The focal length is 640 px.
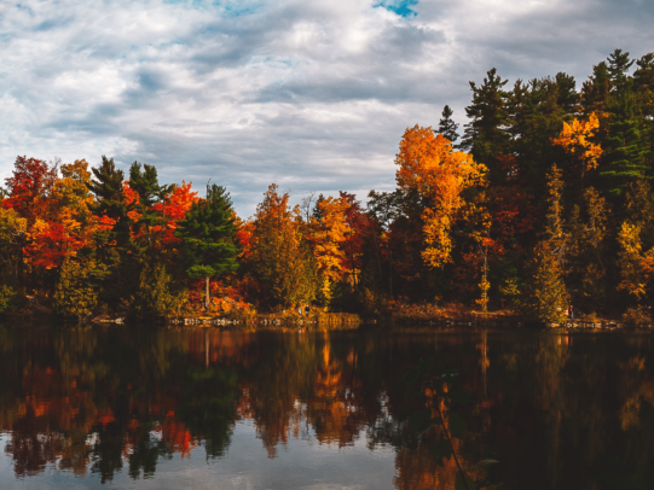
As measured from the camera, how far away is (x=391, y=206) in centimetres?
5650

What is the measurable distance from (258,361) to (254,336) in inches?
477

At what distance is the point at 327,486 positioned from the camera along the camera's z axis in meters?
10.9

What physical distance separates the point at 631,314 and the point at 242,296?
27.3 metres

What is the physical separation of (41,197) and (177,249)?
66.6 ft

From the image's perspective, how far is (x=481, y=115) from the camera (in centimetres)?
6098

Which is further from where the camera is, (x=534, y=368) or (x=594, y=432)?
(x=534, y=368)

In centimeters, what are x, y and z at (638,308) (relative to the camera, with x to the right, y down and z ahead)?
(1931, 401, 4380)

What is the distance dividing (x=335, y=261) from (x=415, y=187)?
9.04 meters

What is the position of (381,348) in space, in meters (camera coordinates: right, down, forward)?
(2.44, 4.86, 30.73)

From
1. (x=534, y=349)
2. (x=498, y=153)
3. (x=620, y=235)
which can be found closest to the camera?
(x=534, y=349)

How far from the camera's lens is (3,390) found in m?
18.0

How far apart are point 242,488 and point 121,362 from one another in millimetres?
15572

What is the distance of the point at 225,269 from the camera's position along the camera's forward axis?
47752 millimetres

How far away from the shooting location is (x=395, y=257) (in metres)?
52.9

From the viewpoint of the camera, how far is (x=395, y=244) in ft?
173

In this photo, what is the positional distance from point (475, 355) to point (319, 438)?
14959mm

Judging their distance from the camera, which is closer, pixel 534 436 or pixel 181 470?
pixel 181 470

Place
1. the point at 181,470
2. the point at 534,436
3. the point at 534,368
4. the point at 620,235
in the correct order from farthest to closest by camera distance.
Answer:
the point at 620,235, the point at 534,368, the point at 534,436, the point at 181,470

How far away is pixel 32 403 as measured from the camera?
643 inches

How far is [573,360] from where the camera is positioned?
26788 mm

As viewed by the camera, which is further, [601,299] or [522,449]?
[601,299]

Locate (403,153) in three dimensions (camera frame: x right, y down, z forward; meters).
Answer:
(5.45, -6.77, 48.84)
